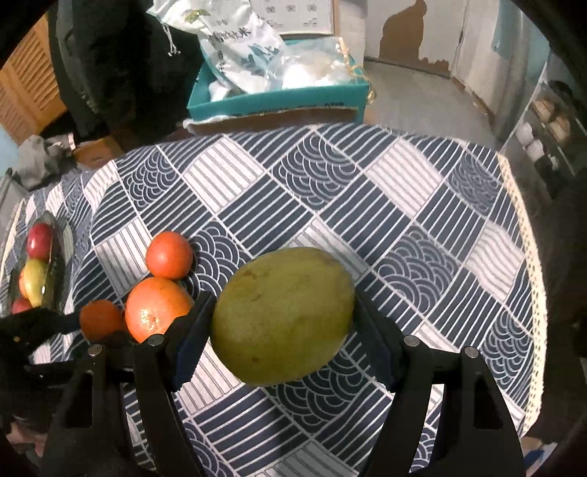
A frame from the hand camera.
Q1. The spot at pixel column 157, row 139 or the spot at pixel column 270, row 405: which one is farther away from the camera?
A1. The spot at pixel column 157, row 139

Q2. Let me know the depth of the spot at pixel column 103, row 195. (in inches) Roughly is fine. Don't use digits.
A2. Nine inches

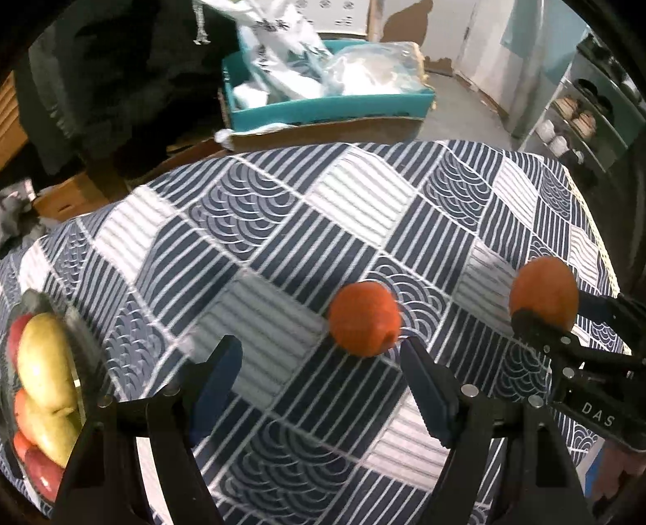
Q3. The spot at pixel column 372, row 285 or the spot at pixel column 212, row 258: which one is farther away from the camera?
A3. The spot at pixel column 212, row 258

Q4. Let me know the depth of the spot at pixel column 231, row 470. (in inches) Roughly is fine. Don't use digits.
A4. Four inches

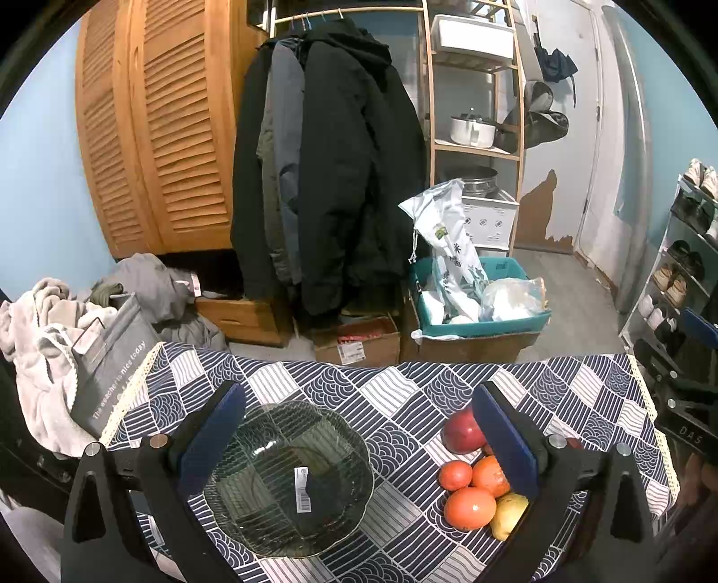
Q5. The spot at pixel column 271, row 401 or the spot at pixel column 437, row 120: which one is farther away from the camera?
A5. The spot at pixel column 437, row 120

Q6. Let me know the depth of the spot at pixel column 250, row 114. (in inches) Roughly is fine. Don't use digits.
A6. Twenty inches

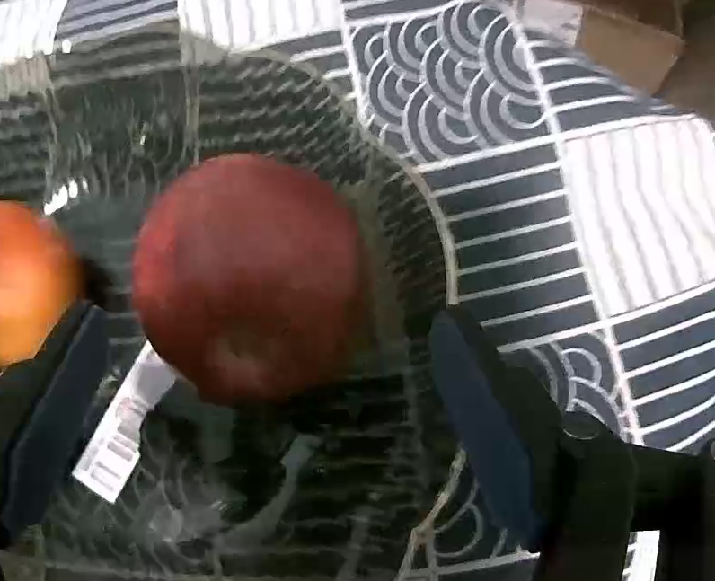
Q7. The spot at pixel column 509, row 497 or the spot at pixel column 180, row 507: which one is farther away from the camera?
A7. The spot at pixel column 180, row 507

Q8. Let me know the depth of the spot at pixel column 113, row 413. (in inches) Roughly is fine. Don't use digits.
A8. Eight inches

